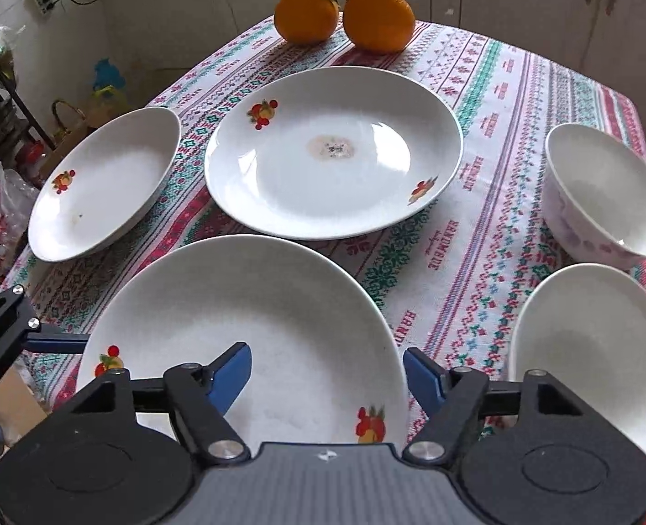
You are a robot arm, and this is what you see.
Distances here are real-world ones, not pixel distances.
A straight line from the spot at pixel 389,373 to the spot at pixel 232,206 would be one hundred thirty-seven millimetres long.
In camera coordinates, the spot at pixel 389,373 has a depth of one hundred forty-two millimetres.
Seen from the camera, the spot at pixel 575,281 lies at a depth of one hundred thirty millimetres.
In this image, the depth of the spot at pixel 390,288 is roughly one hundred ninety-four millimetres.
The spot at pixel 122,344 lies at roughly one hundred seventy-six millimetres from the camera.
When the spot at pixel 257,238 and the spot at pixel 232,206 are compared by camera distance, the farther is the spot at pixel 232,206.
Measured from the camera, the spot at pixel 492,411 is eighty-four millimetres away.
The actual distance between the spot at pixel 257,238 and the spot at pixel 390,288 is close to eighty millimetres.
